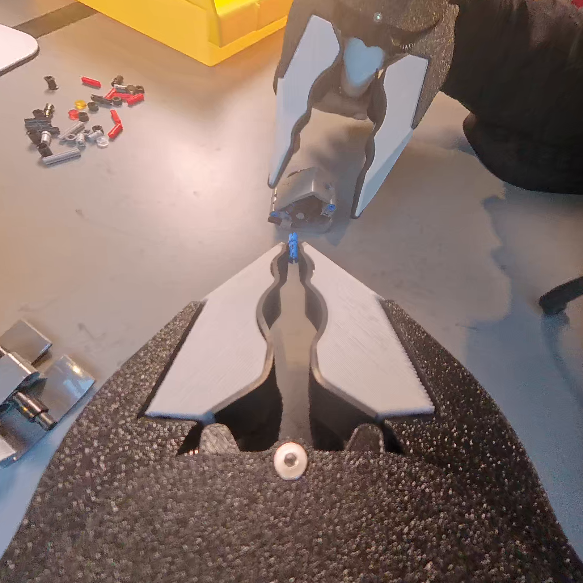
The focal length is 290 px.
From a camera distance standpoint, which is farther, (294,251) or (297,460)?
(294,251)

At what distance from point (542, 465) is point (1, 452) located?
0.268 metres

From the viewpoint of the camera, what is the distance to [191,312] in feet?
0.305

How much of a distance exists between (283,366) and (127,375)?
0.350 ft

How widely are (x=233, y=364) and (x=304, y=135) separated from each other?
261 mm

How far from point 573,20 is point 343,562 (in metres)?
0.378

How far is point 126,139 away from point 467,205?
0.302 metres

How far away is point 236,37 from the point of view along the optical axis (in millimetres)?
281

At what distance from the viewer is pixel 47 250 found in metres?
0.184

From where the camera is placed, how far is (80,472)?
0.057 meters

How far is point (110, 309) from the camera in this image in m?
0.173

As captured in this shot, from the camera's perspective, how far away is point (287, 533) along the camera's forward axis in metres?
0.046

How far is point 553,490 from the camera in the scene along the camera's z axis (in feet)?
0.528

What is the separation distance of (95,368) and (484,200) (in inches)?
12.96

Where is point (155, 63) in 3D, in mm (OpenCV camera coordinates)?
(-139, -234, 289)

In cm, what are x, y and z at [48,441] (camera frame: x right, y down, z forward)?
(-11.2, 6.8, 14.2)

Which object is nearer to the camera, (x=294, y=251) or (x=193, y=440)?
(x=193, y=440)

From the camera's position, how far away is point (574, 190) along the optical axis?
284 millimetres

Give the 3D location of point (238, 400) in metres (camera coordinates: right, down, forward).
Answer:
(-0.012, 0.024, 0.068)

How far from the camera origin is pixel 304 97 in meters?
0.175

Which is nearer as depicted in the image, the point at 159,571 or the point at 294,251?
the point at 159,571
